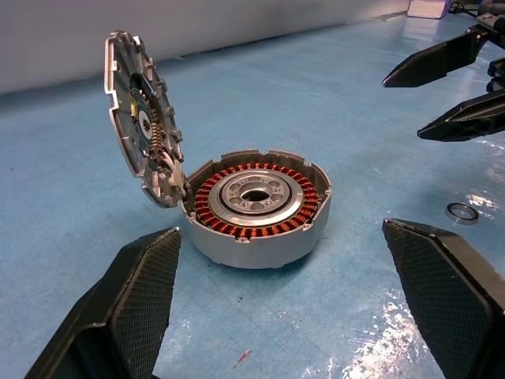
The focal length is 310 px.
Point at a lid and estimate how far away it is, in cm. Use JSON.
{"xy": [140, 112], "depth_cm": 16.1}
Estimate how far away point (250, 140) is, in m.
0.35
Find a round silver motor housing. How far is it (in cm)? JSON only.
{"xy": [272, 252], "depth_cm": 18.1}
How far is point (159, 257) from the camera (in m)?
0.09
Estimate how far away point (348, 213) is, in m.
0.25
